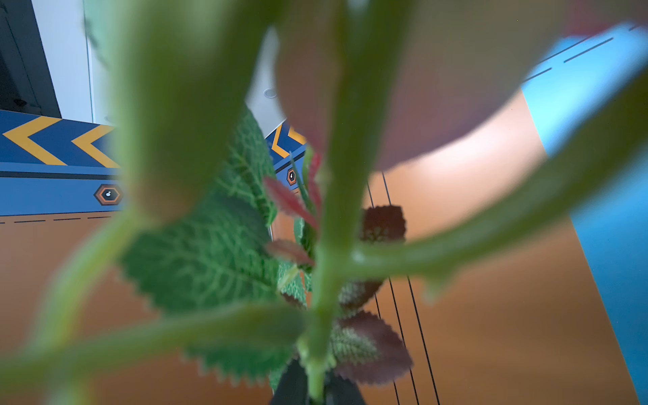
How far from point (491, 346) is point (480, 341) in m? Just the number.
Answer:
0.012
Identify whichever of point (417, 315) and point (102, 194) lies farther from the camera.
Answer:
point (102, 194)
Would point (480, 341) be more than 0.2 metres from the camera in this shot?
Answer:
yes
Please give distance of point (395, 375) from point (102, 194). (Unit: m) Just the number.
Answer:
0.622
